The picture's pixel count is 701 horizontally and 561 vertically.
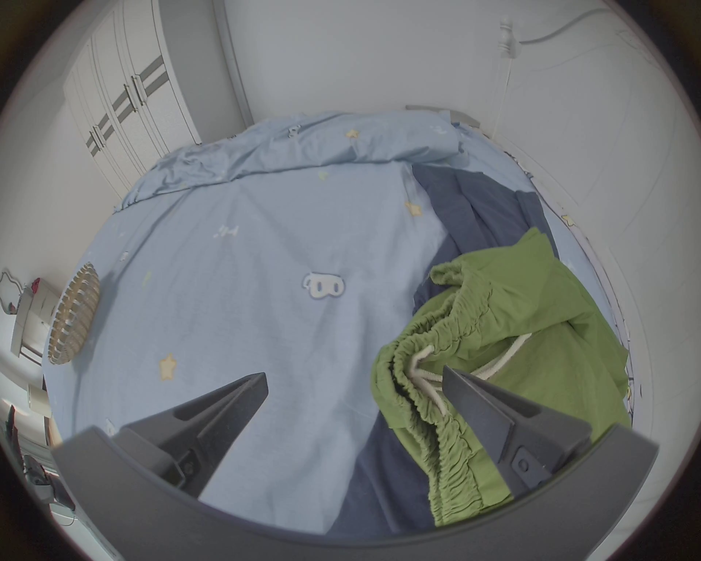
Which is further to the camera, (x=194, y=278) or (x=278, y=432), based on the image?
(x=194, y=278)

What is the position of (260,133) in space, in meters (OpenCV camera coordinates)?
(-0.292, -0.483, 0.484)

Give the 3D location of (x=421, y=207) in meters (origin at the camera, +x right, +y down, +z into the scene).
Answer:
(0.122, -0.124, 0.293)

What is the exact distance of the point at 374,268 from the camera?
0.762 feet

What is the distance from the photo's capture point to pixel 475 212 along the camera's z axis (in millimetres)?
274

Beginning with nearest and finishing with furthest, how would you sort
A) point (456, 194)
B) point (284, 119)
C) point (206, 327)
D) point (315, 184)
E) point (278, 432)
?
1. point (278, 432)
2. point (206, 327)
3. point (456, 194)
4. point (315, 184)
5. point (284, 119)

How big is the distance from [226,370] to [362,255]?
0.213m

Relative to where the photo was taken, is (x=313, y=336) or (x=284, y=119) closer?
(x=313, y=336)

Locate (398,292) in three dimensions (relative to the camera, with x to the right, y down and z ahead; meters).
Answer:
(0.056, 0.013, 0.212)

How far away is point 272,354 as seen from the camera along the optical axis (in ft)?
0.600

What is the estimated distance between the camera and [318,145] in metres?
0.399

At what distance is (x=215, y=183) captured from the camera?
43.3 cm

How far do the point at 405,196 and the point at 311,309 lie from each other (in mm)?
249

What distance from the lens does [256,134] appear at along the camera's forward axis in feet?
1.592

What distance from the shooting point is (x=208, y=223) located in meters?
0.324

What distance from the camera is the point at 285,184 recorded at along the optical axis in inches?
14.66

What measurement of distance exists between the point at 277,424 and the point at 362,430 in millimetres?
80

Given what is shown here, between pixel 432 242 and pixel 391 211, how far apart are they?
0.086 m

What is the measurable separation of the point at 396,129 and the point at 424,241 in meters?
0.347

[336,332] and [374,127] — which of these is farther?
[374,127]

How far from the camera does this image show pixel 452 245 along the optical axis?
0.235 metres

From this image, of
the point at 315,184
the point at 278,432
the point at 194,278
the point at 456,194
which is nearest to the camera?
the point at 278,432

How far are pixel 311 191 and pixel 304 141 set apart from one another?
0.196 metres
